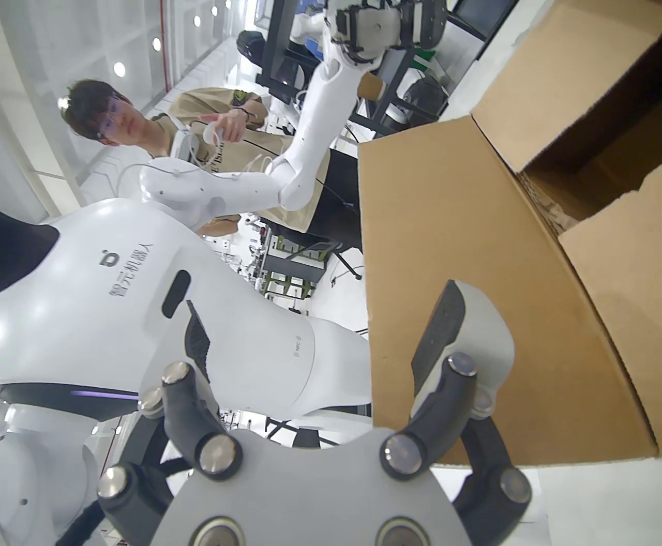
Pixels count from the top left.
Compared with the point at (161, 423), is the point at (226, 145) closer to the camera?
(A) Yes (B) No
B
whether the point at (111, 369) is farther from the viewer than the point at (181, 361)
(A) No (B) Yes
B
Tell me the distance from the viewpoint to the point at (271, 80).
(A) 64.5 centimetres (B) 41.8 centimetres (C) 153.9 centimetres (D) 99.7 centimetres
A
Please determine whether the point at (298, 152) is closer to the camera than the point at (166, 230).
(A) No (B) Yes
A
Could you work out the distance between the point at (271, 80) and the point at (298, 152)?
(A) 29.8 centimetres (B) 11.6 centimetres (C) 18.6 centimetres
A
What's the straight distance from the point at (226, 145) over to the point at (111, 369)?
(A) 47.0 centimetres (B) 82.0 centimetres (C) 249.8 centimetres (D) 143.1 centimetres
B
